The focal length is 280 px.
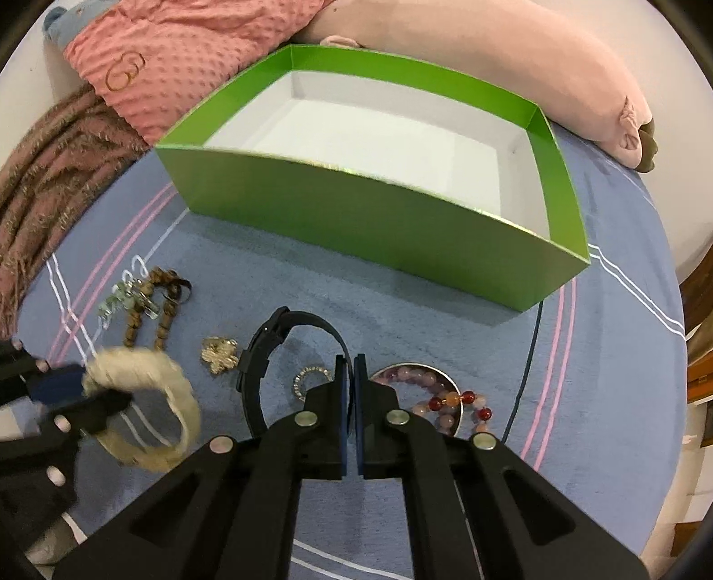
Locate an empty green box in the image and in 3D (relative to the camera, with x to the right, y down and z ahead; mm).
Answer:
(356, 215), at (0, -40, 145)

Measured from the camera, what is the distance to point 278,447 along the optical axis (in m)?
0.066

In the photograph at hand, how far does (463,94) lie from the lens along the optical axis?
21.7cm

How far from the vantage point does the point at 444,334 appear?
0.166m

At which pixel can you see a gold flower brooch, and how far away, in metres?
[219, 355], 0.139 metres

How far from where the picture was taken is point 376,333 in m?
0.164

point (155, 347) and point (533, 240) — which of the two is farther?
point (155, 347)

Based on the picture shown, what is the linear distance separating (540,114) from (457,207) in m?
0.200

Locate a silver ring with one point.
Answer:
[306,380]

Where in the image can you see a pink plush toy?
(492, 56)

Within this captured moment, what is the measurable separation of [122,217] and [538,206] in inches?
14.57

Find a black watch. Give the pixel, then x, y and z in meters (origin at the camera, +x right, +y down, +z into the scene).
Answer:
(266, 355), at (-0.045, 0.033, 0.133)

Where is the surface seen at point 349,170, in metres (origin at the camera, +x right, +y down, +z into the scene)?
(-0.003, -0.054, 0.119)

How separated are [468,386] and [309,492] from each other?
0.111 metres

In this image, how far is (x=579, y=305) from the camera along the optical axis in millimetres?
181

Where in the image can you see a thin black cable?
(529, 360)

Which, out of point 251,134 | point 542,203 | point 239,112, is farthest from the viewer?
point 251,134

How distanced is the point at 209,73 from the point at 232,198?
0.263 metres

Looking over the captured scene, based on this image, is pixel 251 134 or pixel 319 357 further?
pixel 251 134

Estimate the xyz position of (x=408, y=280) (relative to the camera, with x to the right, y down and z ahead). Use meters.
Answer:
(0.034, -0.006, 0.180)

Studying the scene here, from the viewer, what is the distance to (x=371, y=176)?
0.118m

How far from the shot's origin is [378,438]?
0.247 feet

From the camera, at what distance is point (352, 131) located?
244 millimetres
